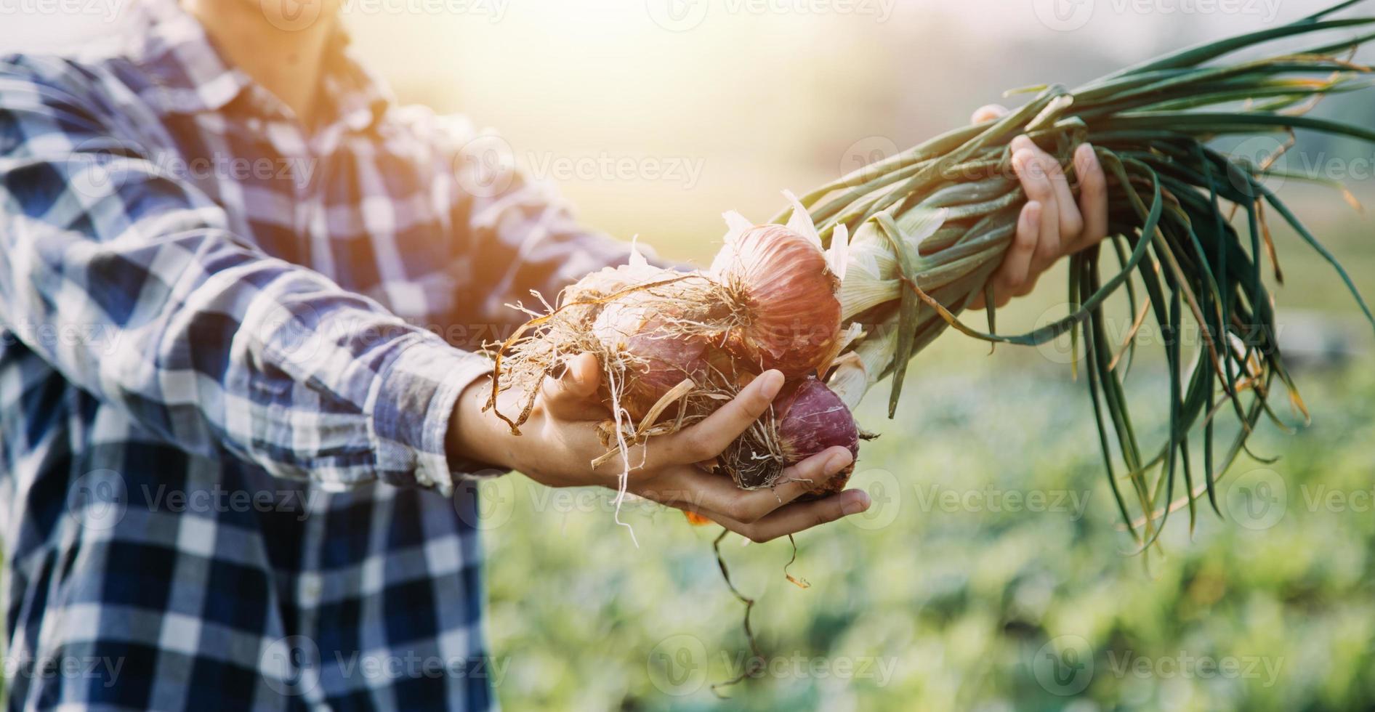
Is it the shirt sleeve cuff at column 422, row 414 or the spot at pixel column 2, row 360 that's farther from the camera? spot at pixel column 2, row 360
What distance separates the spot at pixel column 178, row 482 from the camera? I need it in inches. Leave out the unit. 27
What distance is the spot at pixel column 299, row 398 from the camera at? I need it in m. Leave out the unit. 0.53
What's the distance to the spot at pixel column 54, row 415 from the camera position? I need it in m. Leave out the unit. 0.70
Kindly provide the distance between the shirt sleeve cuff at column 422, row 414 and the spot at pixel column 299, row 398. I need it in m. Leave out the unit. 0.08
